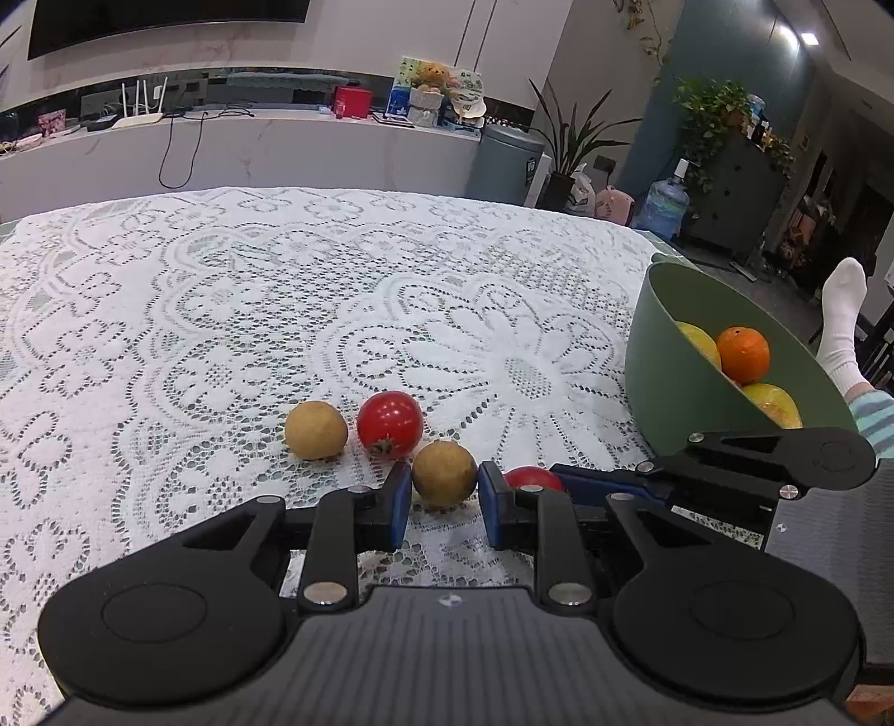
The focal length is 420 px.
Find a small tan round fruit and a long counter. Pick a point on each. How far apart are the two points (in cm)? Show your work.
Small tan round fruit: pixel (445, 473), depth ≈ 14.9 cm
Long counter: pixel (251, 144), depth ≈ 123.5 cm
Offset in the image plane ≈ 112.8 cm
Depth offset = 123.5 - 14.9 = 108.6 cm
Distance = sqrt(offset in the image plane^2 + depth offset^2) = sqrt(112.8^2 + 108.6^2) = 156.6 cm
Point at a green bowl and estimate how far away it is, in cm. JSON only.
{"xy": [665, 357], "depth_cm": 19.7}
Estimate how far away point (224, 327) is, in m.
0.22
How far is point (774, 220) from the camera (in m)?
3.09
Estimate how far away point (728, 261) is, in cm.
278.1
